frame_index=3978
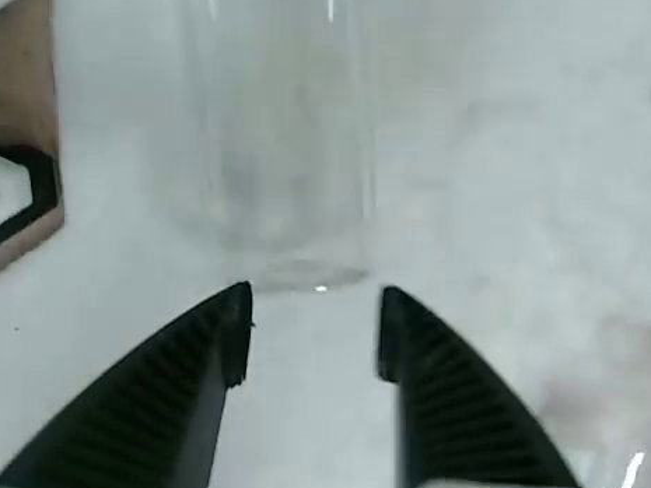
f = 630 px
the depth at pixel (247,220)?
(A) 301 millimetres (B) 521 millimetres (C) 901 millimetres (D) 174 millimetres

D

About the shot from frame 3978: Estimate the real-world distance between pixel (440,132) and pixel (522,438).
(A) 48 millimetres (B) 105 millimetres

B

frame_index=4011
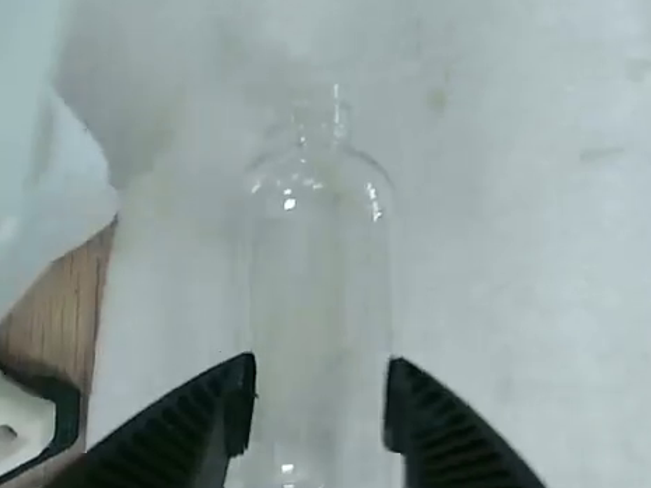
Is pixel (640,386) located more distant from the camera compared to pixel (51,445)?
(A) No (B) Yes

B

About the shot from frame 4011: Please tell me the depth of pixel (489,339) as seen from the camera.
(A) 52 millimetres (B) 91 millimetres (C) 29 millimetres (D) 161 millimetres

D

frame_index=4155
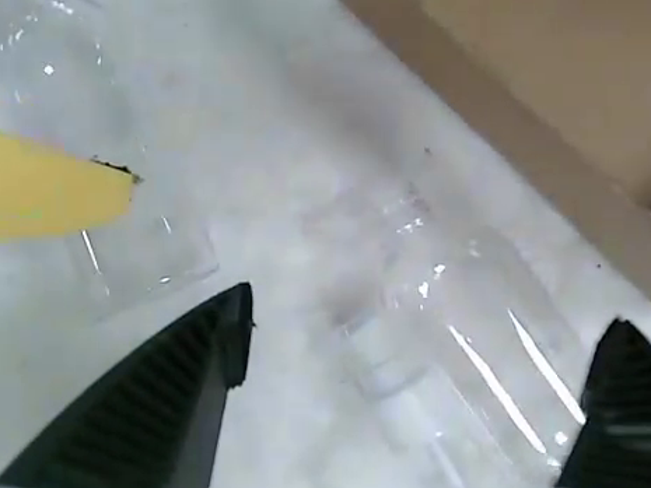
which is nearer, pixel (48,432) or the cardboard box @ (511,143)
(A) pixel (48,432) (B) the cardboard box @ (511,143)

A

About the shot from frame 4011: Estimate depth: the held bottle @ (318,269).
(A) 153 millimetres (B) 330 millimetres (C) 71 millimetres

A

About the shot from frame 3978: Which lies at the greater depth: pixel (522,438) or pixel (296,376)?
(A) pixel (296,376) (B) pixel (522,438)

A

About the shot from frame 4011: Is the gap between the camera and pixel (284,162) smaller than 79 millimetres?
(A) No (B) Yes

A

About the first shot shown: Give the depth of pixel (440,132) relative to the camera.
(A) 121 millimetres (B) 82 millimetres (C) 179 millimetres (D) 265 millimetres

C

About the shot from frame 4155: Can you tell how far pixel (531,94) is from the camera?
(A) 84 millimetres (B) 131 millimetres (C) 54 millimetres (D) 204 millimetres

D

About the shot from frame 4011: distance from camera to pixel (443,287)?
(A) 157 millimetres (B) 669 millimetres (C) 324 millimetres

A

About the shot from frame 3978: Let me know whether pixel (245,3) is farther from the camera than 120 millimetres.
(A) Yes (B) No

A

